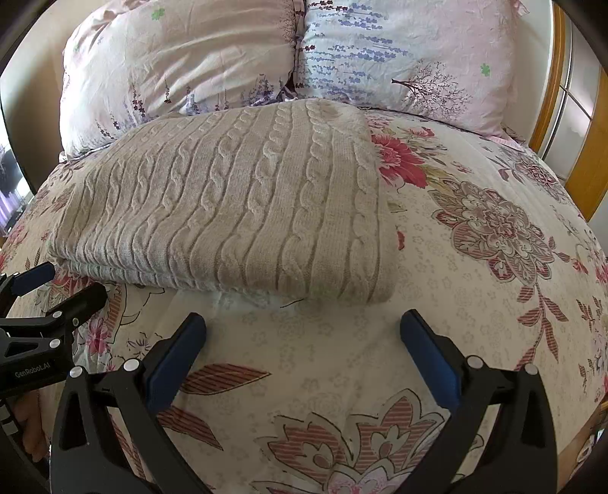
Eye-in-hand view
The camera is separated from point column 466, row 346 by 3.8 inches.
From where the picture was taken, the bedspread at column 475, row 266 is about 5.1 inches away.
The camera depth at the sweater at column 236, row 213 is 4.4 inches.
A string stretched from the sweater at column 236, row 213 to point column 466, row 346 would measure 5.6 inches.
Point column 378, row 97 and point column 170, row 110 sit about 12.6 inches from each other.
In this image, the depth of point column 170, row 110 is roughly 10.8 inches.
The estimated depth of point column 333, row 378 from the camera is 3.7 inches.
